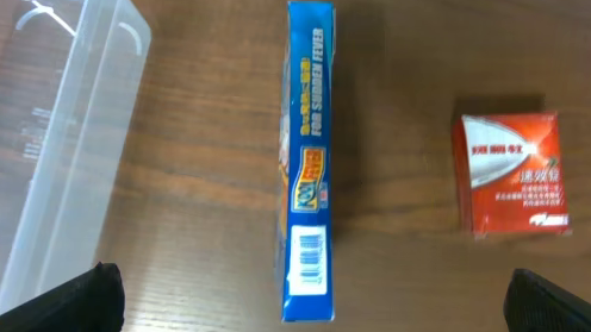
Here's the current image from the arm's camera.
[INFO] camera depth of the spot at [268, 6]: 31.5 centimetres.
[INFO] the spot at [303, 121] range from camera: 20.1 centimetres.
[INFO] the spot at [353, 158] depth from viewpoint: 30.4 centimetres.
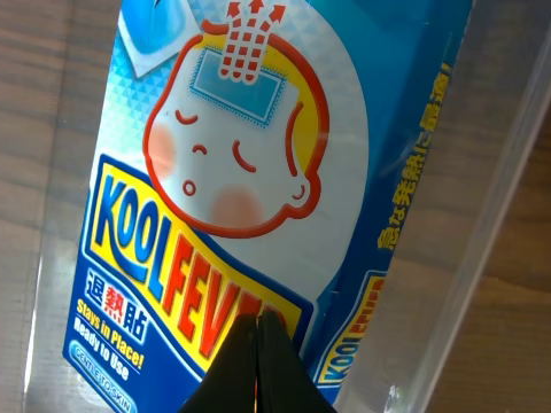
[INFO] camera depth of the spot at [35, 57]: 14.4 centimetres.
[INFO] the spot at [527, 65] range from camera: 17.1 centimetres.
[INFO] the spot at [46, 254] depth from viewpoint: 16.4 centimetres.
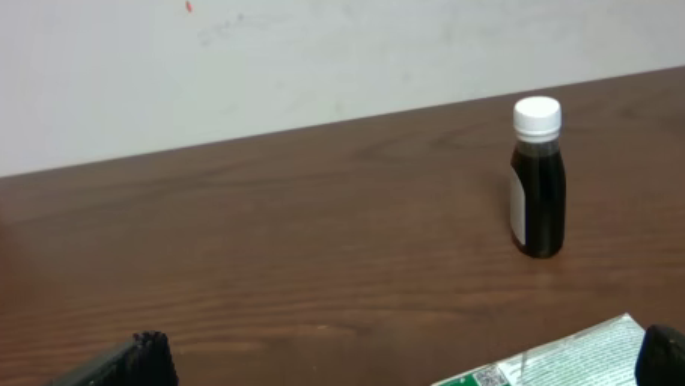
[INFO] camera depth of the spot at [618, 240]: 34.3 centimetres.
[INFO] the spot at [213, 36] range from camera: 57.2 centimetres.
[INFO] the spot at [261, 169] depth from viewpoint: 55.6 centimetres.
